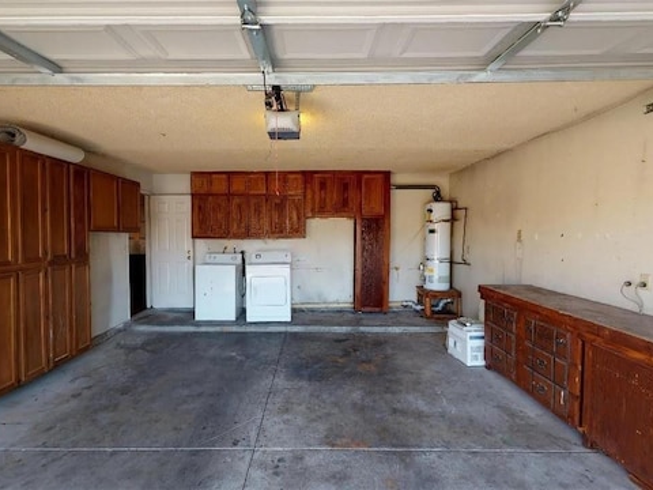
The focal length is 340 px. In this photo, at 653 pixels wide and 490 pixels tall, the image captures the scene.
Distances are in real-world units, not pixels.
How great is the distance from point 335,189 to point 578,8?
160 inches

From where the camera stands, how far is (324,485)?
1833mm

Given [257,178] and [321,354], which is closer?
[321,354]

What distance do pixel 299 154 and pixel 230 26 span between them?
8.79 feet

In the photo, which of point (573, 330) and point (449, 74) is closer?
point (449, 74)

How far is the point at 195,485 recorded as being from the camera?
1.81 meters

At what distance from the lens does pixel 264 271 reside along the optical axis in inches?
190

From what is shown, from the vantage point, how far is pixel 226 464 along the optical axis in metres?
1.97

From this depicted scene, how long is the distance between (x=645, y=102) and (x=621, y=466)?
2.25m

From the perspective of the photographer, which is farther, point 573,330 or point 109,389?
point 109,389

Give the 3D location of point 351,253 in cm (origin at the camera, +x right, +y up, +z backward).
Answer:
(40, -15, -575)

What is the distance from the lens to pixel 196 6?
128 centimetres

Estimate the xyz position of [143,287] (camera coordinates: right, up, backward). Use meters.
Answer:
(-2.97, -0.69, -5.39)

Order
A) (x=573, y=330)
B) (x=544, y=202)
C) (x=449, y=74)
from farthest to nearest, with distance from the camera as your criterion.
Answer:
(x=544, y=202), (x=573, y=330), (x=449, y=74)

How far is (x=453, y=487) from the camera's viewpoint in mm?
1847

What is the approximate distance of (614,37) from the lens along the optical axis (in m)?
1.62

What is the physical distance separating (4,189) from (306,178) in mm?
3584

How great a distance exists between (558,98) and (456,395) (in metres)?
2.35

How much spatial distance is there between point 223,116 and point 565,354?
2.98 metres

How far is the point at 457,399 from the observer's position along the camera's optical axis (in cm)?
283

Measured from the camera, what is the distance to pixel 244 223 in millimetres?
5334

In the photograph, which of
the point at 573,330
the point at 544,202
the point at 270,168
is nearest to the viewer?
the point at 573,330

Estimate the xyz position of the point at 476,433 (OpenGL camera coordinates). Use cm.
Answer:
(99, -126, -235)
